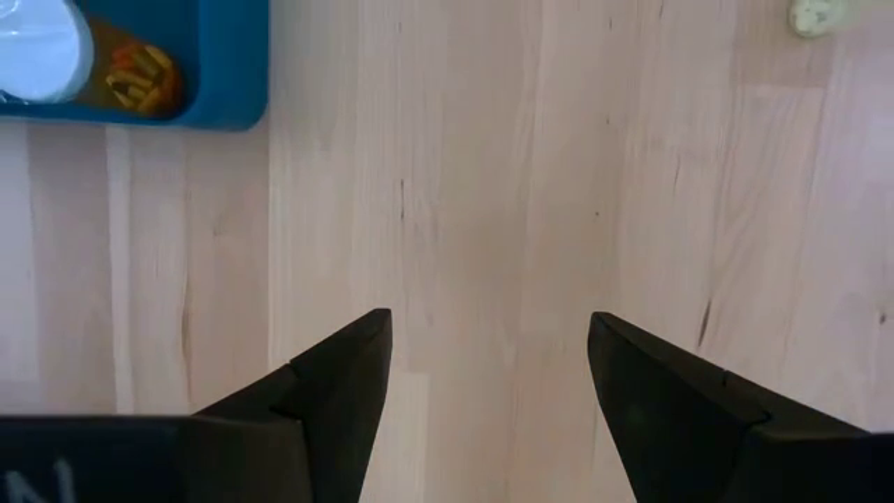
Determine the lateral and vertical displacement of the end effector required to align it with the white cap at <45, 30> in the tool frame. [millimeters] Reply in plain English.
To line the gripper up with the white cap at <45, 30>, it should move 169 mm left and 79 mm up.

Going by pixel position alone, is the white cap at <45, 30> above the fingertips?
Yes.

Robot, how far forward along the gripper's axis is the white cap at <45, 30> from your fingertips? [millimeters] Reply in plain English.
The along-axis distance from the fingertips to the white cap at <45, 30> works out to 98 mm.

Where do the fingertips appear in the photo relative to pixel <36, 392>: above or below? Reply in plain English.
In the photo, the fingertips are above pixel <36, 392>.

